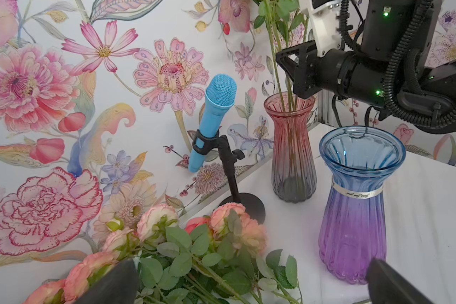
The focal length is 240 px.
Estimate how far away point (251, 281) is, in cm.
36.1
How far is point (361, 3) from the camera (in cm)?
62.8
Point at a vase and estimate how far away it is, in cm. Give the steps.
Location: (363, 153)
Endpoints: (360, 283), (363, 126)
Apparent size = √((363 − 360)² + (283 − 126)²) = 157 px
True size ≈ 22.6 cm
Distance from the camera = focal length × true size / apparent size = 240 × 22.6 / 157 = 34.5 cm
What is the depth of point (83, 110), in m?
0.390
